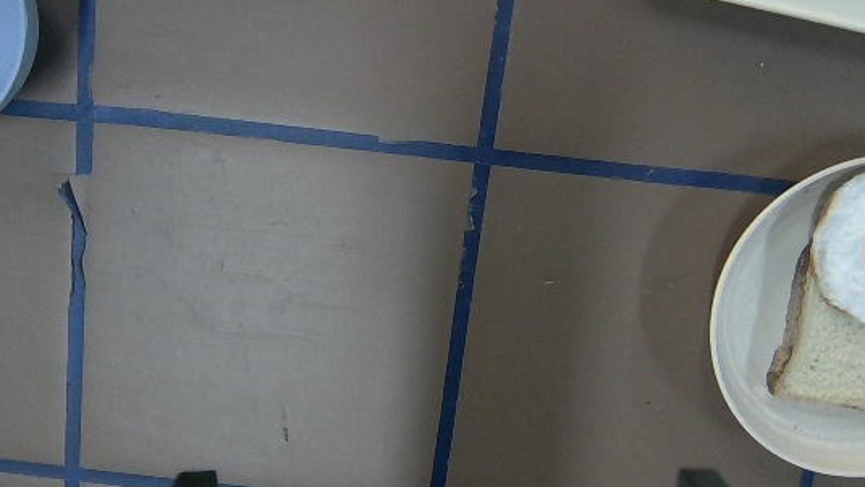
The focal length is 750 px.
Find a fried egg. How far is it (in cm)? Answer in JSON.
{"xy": [854, 237], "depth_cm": 42.9}
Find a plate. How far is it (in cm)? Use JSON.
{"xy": [825, 439], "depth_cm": 47.3}
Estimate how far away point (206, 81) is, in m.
0.45
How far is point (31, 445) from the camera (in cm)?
49.2
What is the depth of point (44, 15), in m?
0.44
